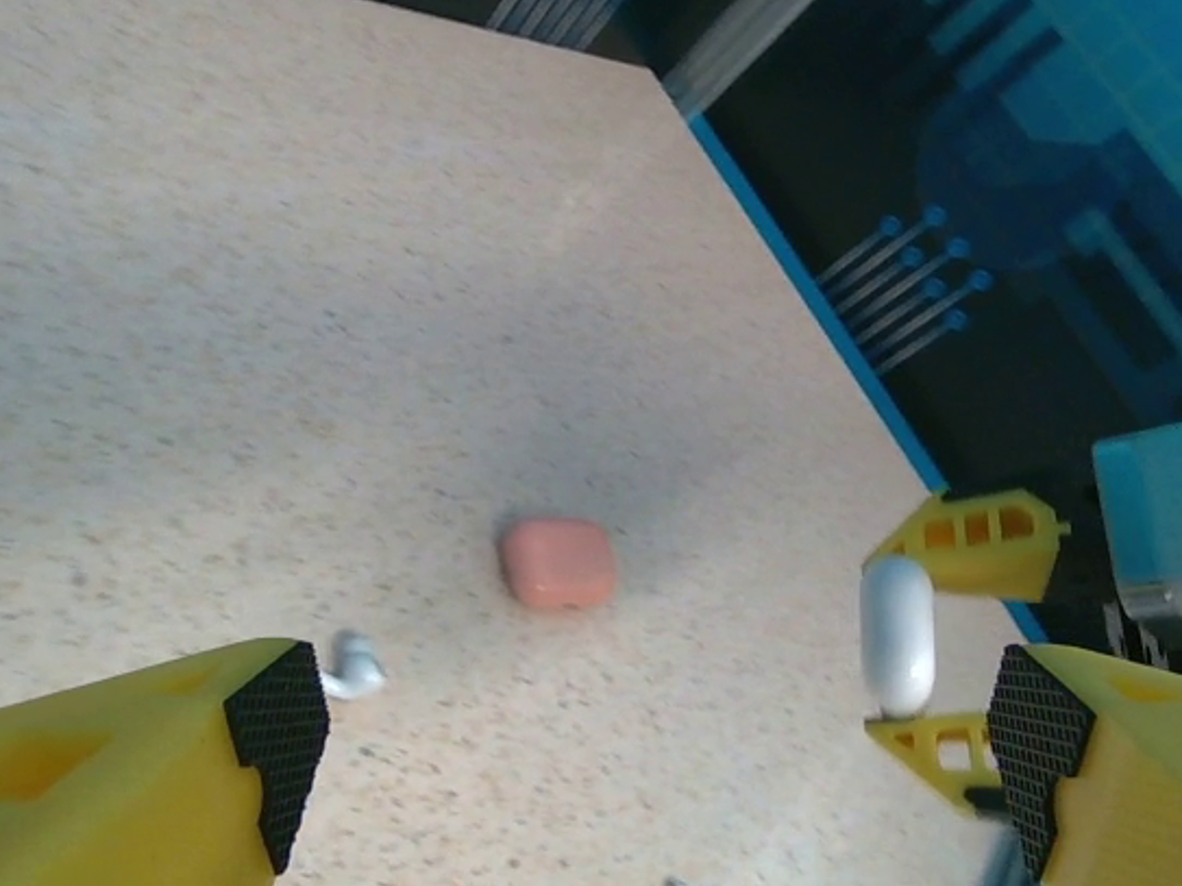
<question>how far away is the white earbud near (351, 667) from the salmon-pink case near (556, 560)
(in cm)</question>
<answer>11.0</answer>
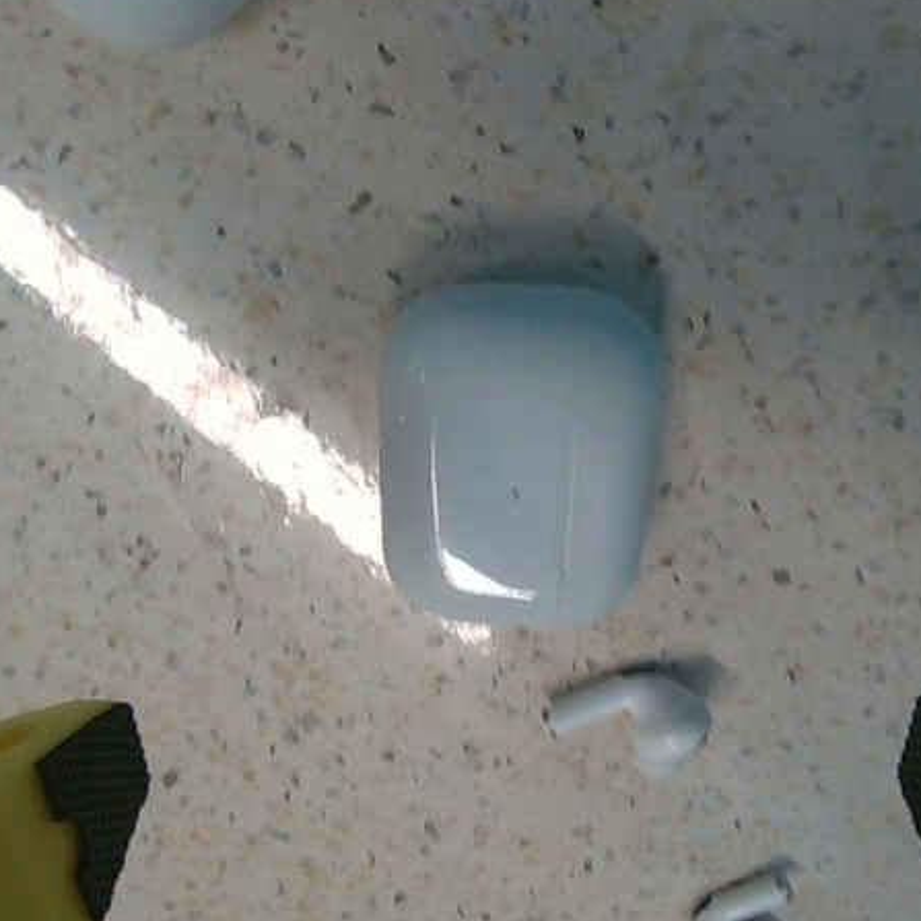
<question>how far away is the charging case near (518, 456) from the speckled tabletop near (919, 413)
(in cm)</question>
<answer>7.5</answer>
